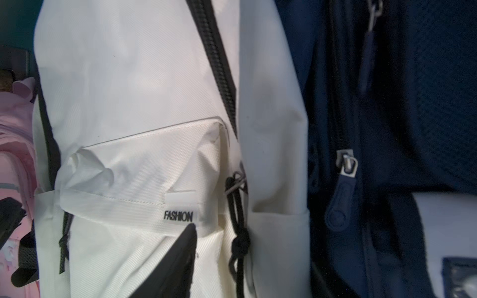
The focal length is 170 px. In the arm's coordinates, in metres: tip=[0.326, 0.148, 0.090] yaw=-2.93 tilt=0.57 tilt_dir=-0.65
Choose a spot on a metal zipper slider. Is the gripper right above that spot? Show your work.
Metal zipper slider: at (338, 209)
Going straight down, the gripper lands at: (242, 233)
Offset right in the picture: about 0.051 m
Offset up in the picture: about 0.020 m
Picture right, in the arm's axes = (cos(yaw), sin(yaw)) = (cos(-2.93), sin(-2.93)) = (-0.978, -0.210)
Picture up, in the arm's axes = (-sin(yaw), cos(yaw)) = (0.210, -0.978)
Move = offset right * picture right + offset up * picture up = 0.051 * (-0.978, -0.210) + 0.020 * (0.210, -0.978) = (-0.046, -0.030) m
Target = tip + move = (0.326, 0.148) + (-0.046, -0.030) = (0.280, 0.118) m
Length of the move = sqrt((-0.046)^2 + (-0.030)^2) = 0.055 m
Lined up (within 0.02 m)? 0.055 >= 0.02, so no
